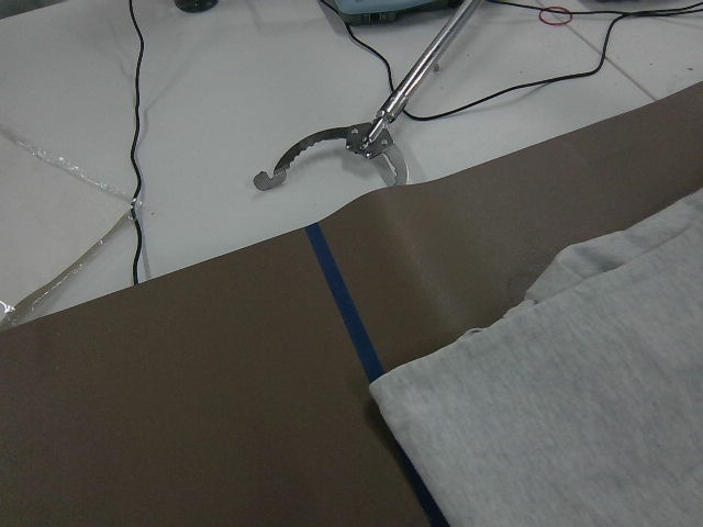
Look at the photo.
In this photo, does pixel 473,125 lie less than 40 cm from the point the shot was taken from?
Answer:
No.
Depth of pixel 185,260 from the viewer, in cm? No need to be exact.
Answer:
49 cm, roughly.
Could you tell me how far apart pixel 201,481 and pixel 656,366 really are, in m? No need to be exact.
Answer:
It's about 0.25 m.
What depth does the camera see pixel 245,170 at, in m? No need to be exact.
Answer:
About 0.55 m.
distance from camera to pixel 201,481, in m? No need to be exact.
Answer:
Approximately 0.27 m.
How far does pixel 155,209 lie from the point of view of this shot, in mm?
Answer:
Somewhere near 528 mm.
